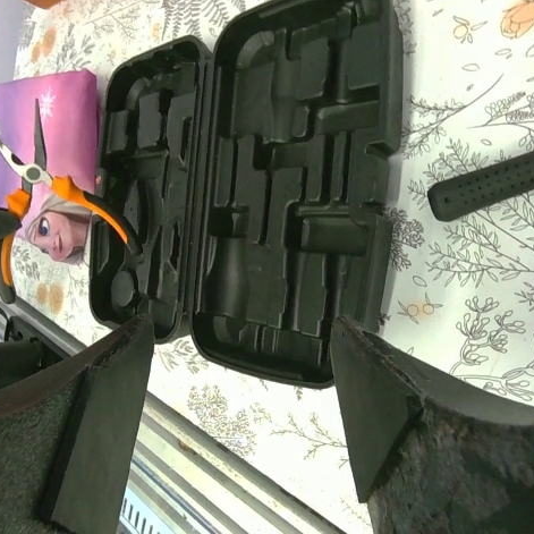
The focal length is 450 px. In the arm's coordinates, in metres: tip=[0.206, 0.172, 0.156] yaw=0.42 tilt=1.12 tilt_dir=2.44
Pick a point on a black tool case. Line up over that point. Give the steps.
Black tool case: pixel (245, 153)
Going straight down, the gripper lands at: (415, 312)
Gap right in the image ≈ -0.110 m
Gap up in the image ≈ 0.112 m
Image right, in the arm's axes = (cos(yaw), sin(yaw)) = (cos(0.42), sin(0.42)) = (0.913, 0.408)
Image up, in the arm's axes = (-sin(yaw), cos(yaw)) = (-0.408, 0.913)
Move = gap right × image right + gap up × image up = -0.110 × (0.913, 0.408) + 0.112 × (-0.408, 0.913) = (-0.146, 0.057) m
New position = tip + move = (0.206, 0.172) + (-0.146, 0.057) = (0.060, 0.229) m
Length of the move = √((-0.146)² + 0.057²) = 0.157 m
Lined up already (within 0.02 m)? 0.157 ≥ 0.02, so no
